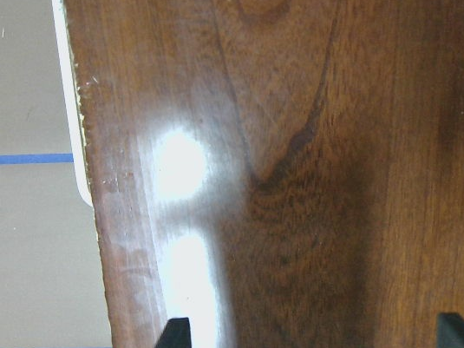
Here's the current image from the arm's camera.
Q1. Along the approach direction, how far is the box lid past the fingertips in millimetres? Leave out the unit.
A1. 73

Q2. Robot, how far up or down in your own frame do you need to shift to line up with the box lid in millimetres? Leave out the unit. Positive means up.
A2. +55

